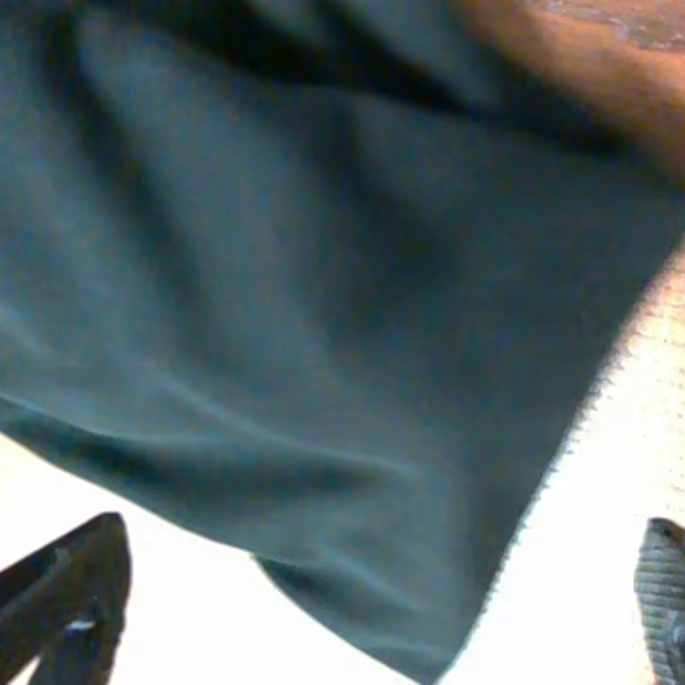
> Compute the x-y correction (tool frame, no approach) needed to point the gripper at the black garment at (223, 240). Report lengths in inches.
1.6 to the left; 1.2 up
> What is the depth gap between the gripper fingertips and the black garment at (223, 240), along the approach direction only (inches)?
3.1
